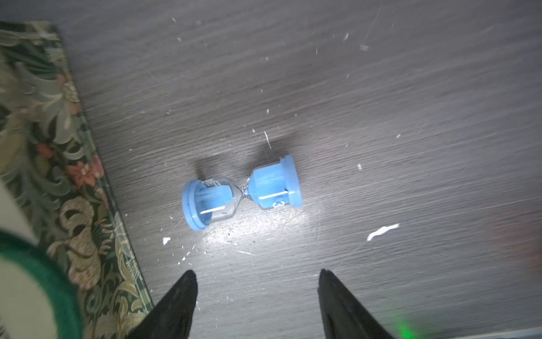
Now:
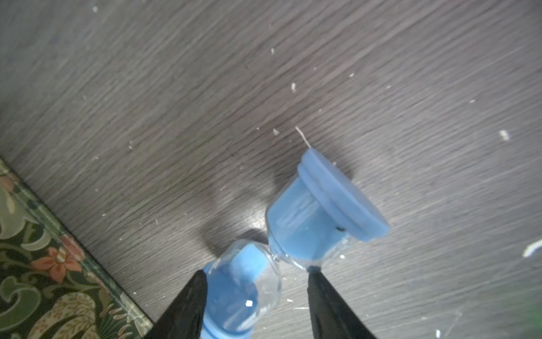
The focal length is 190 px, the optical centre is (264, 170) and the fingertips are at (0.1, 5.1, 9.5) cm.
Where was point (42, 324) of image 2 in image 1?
[69, 204]
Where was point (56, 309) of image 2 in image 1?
[75, 201]
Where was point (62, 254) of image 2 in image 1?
[85, 169]
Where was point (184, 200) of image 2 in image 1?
[189, 155]
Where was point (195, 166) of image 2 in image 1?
[203, 136]
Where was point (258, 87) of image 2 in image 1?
[250, 105]
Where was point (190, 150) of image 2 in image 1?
[203, 126]
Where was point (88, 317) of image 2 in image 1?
[88, 219]
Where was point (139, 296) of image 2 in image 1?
[128, 218]
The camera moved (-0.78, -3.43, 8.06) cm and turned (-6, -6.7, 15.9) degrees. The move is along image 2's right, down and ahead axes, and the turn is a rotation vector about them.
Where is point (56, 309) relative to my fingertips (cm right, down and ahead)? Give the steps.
Match in image 1: (75, 201)
Lens distortion: small
Corrected for the turn = (75, 201) rotated by (6, 6.7, -15.9) degrees = (129, 221)
Shift in y = 221 - 309 = -88 px
Pixels from centre = 221 - 170 = 51 px
Depth = (focal length * move down - pixels from centre * move ahead) / shift = (190 * (-3.43) - 51 * 8.06) / (-88) = (-651.7 - 411.06) / (-88) = -1062.76 / (-88) = 12.1 cm
Right of the camera ≈ -13.3 cm
Down from the camera ≈ 8.3 cm
From the fingertips = (right, down, depth) - fingertips = (-13.3, 8.3, 12.1) - (0.1, 5.1, 9.5) = (-13.4, 3.2, 2.6) cm
Between the fingers? no
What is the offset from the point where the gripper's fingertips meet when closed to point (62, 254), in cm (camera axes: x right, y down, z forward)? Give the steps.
Match in image 1: (85, 169)
Lens distortion: small
Corrected for the turn = (85, 169) rotated by (6, 6.7, -15.9) degrees = (127, 192)
Shift in x = 127 - 62 = 65 px
Pixels from centre = 127 - 264 = -137 px
Depth = (focal length * move right - pixels from centre * move ahead) / shift = (190 * (-0.78) - (-137) * 8.06) / 65 = (-148.2 - (-1104.22)) / 65 = 956.02 / 65 = 14.7 cm
Right of the camera ≈ -15.7 cm
Down from the camera ≈ 6.1 cm
From the fingertips = (right, down, depth) - fingertips = (-15.7, 6.1, 14.7) - (0.1, 5.1, 9.5) = (-15.8, 1.0, 5.2) cm
Between the fingers? no
